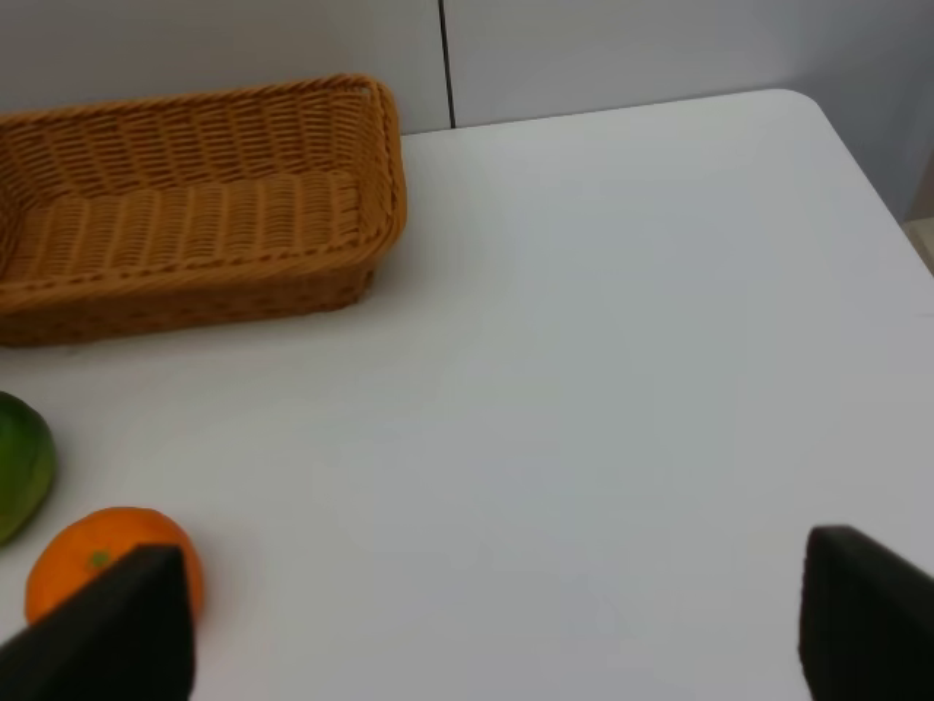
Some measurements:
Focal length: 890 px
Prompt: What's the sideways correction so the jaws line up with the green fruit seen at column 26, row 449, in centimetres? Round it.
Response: 21 centimetres to the left

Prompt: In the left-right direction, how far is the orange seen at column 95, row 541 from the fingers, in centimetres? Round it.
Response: 15 centimetres to the left

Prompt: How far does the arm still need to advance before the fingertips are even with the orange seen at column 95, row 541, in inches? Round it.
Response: Around 9 inches

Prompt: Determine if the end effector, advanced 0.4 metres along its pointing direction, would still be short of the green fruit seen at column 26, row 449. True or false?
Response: False

